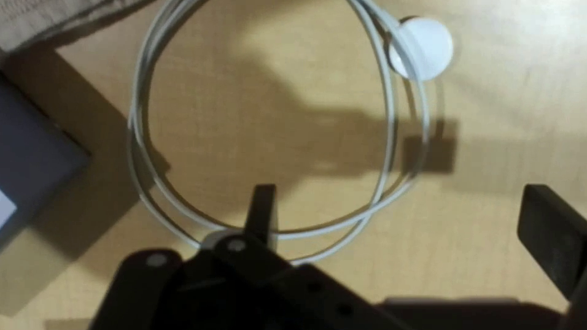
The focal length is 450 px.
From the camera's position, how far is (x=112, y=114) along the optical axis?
0.23 meters

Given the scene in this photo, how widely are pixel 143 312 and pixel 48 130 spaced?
172 millimetres

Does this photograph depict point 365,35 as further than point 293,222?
No

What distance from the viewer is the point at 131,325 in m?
0.09

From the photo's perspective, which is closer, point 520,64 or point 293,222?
point 520,64

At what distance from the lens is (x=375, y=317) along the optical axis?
0.267 feet

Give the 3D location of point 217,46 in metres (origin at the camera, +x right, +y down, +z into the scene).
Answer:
(-0.036, -0.056, 0.215)

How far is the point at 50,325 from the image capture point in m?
0.30

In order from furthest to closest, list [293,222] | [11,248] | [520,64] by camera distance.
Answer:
[11,248]
[293,222]
[520,64]

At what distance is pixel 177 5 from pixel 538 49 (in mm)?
165

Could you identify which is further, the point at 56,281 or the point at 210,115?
the point at 56,281

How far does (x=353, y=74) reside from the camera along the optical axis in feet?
0.69

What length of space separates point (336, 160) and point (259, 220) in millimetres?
102

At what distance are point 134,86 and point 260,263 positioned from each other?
14.5 centimetres

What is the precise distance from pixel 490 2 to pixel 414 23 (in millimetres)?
34

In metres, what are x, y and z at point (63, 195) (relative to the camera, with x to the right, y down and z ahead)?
(-0.127, 0.017, 0.256)

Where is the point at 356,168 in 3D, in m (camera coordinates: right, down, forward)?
(0.032, 0.002, 0.229)

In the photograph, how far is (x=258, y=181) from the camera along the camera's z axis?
0.24 meters

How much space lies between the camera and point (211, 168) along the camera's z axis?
23.9 cm

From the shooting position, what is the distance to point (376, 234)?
0.24 metres

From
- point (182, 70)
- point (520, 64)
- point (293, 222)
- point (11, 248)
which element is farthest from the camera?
point (11, 248)

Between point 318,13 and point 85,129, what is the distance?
134 mm

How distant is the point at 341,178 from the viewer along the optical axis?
23.2cm
